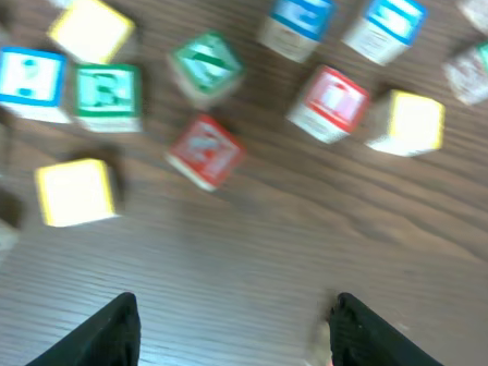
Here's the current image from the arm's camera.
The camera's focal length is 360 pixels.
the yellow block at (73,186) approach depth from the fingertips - 9.1 centimeters
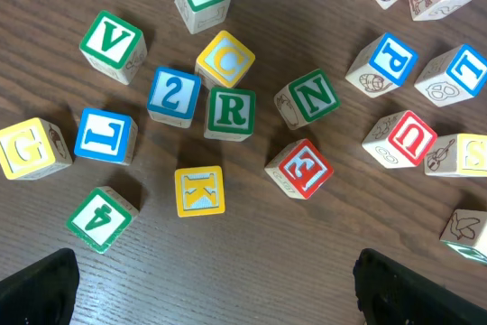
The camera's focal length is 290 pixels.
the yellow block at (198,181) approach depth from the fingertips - 9.0 centimeters
